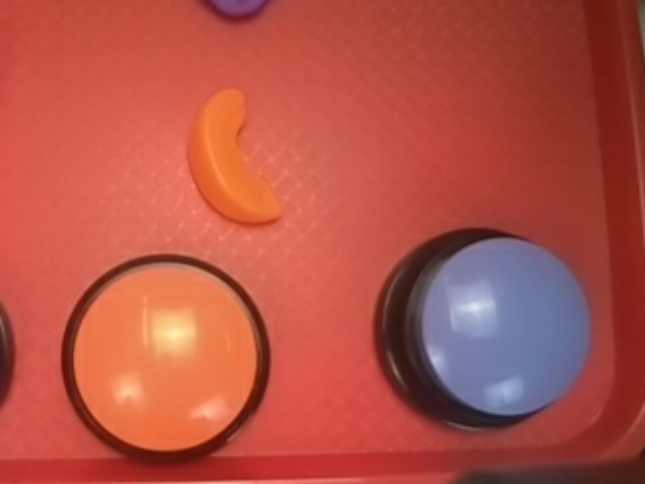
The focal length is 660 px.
- the orange button z-depth: 9.4 in
- camera proximity pixel column 393, row 32 vs the purple-blue button: The purple-blue button
